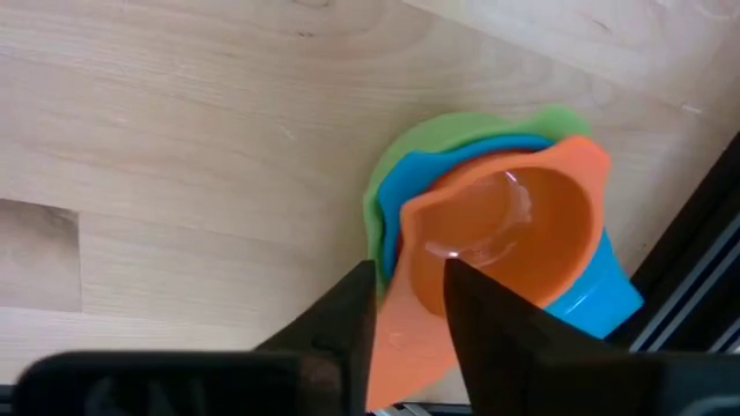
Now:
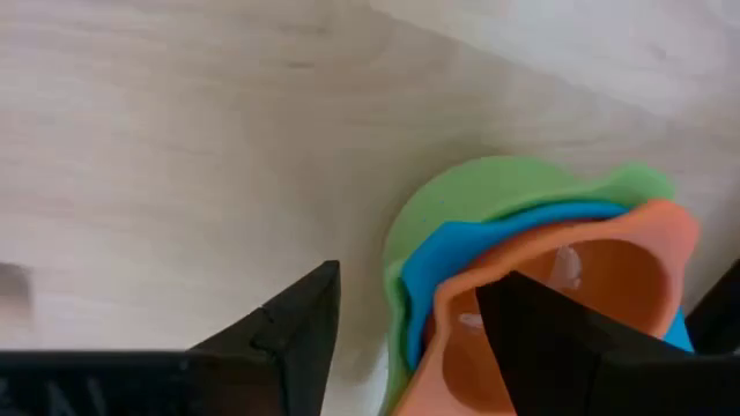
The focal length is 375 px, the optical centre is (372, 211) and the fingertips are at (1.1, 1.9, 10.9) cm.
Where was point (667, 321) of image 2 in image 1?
[594, 243]
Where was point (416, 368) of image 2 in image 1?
[391, 276]
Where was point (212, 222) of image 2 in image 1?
[228, 169]
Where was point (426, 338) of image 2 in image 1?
[397, 250]
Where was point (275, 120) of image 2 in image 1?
[283, 81]
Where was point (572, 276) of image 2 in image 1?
[525, 212]
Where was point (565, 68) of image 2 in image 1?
[522, 38]
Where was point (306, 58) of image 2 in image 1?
[311, 28]
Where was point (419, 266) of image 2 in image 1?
[389, 188]
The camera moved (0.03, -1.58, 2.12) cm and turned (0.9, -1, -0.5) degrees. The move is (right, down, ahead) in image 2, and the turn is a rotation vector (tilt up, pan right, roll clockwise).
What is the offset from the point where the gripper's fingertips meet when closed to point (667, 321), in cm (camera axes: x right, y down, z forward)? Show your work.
Match in image 1: (594, 243)
Lens distortion: small
Without the rotation = (594, 243) rotated by (-0.9, 1, 0.5) degrees = (603, 251)
Shift in y = 251 − 321 = -70 px
Pixels from centre = 251 − 211 = 40 px
Depth = (focal length × move down − pixels from centre × move ahead) / shift = (375 × (-1.58) − 40 × 2.12) / (-70) = (-592.5 − 84.8) / (-70) = -677.3 / (-70) = 9.7 cm
Right of the camera = (x − centre x) × depth / focal length = (667 − 372) × 9.7 / 375 = 7.6 cm
Down from the camera = (y − centre y) × depth / focal length = (321 − 211) × 9.7 / 375 = 2.8 cm
From the fingertips = (right, down, depth) − fingertips = (7.6, 2.8, 9.7) − (1.1, 1.9, 10.9) = (6.5, 0.9, -1.2) cm
Would the fingertips close on that exact spot? no
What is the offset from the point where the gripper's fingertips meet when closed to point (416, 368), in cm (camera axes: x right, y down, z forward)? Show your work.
Match in image 1: (391, 276)
Lens distortion: small
Without the rotation = (391, 276) rotated by (-0.9, 1, 0.5) degrees = (397, 282)
Shift in y = 282 − 368 = -86 px
Pixels from centre = 282 − 211 = 71 px
Depth = (focal length × move down − pixels from centre × move ahead) / shift = (375 × (-1.58) − 71 × 2.12) / (-86) = (-592.5 − 150.52) / (-86) = -743.02 / (-86) = 8.6 cm
Right of the camera = (x − centre x) × depth / focal length = (416 − 372) × 8.6 / 375 = 1.0 cm
Down from the camera = (y − centre y) × depth / focal length = (368 − 211) × 8.6 / 375 = 3.6 cm
From the fingertips = (right, down, depth) − fingertips = (1.0, 3.6, 8.6) − (1.1, 1.9, 10.9) = (-0.1, 1.7, -2.3) cm
Would the fingertips close on that exact spot? maybe
